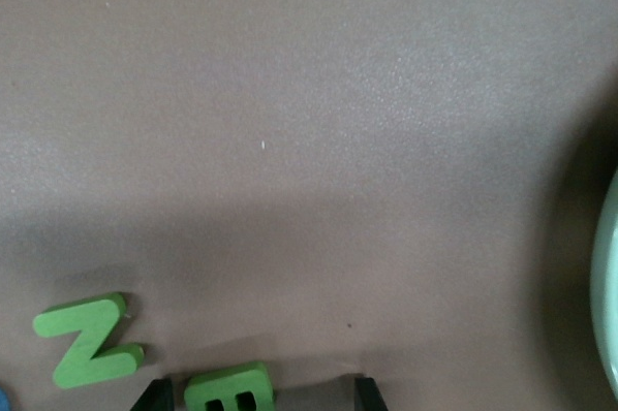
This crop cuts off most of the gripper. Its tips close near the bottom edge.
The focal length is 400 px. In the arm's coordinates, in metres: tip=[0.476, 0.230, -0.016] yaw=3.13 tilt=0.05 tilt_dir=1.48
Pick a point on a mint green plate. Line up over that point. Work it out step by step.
Mint green plate: pixel (603, 291)
Spot straight below the gripper: (263, 392)
Gap right in the image ≈ 0.105 m
Gap up in the image ≈ 0.052 m
Image right, in the arm's axes = (cos(yaw), sin(yaw)) = (cos(3.13), sin(3.13)) = (-1.000, 0.012)
Image up, in the arm's axes = (-sin(yaw), cos(yaw)) = (-0.012, -1.000)
Move = gap right × image right + gap up × image up = 0.105 × (-1.000, 0.012) + 0.052 × (-0.012, -1.000) = (-0.106, -0.051) m
Goal = tip + move = (0.476, 0.230) + (-0.106, -0.051) = (0.370, 0.179) m
Distance to move = √((-0.106)² + (-0.051)²) = 0.118 m
Lined up before moving (within 0.02 m)? 0.118 ≥ 0.02, so no
